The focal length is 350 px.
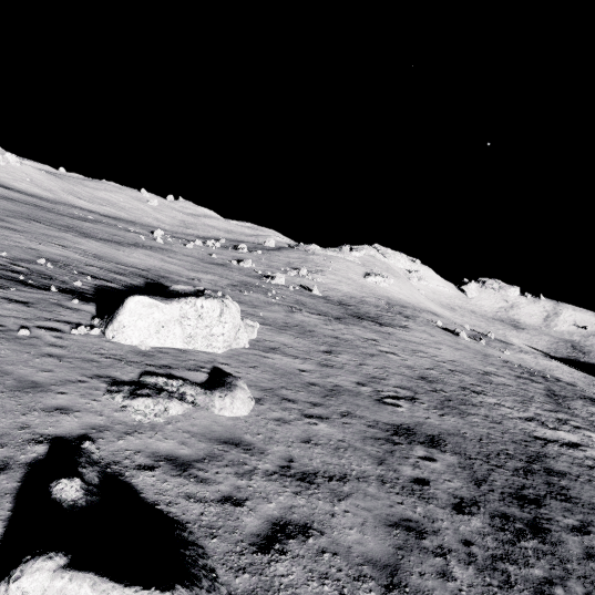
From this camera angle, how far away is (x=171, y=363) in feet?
38.7

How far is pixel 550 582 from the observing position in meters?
7.78

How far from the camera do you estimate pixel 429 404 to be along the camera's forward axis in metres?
17.9

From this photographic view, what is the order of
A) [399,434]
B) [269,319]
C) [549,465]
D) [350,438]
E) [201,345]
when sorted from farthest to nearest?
[269,319] → [549,465] → [201,345] → [399,434] → [350,438]

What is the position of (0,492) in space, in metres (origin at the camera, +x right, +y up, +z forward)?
(-4.44, -2.91, 5.12)

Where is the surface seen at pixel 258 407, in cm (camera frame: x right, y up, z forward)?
(-123, -340, 1105)

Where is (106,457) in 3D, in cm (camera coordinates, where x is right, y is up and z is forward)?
(-362, -302, 659)

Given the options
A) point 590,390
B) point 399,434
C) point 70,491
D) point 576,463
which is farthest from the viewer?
point 590,390

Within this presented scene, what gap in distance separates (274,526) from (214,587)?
1.79 metres

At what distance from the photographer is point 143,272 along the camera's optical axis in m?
27.6

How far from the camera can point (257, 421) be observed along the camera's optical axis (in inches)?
398

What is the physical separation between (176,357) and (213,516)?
721cm

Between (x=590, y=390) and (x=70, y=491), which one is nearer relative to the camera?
(x=70, y=491)

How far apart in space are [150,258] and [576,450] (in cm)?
3462

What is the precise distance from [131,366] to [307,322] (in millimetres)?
19413

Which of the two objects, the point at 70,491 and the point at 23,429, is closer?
the point at 70,491

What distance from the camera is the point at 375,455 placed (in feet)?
34.9

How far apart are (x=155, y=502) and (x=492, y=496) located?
9.55 meters

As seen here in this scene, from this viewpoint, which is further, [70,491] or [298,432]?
[298,432]

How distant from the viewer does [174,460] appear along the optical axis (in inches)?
283

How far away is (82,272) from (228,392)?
49.2ft

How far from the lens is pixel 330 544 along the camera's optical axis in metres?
6.54

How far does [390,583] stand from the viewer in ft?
20.2
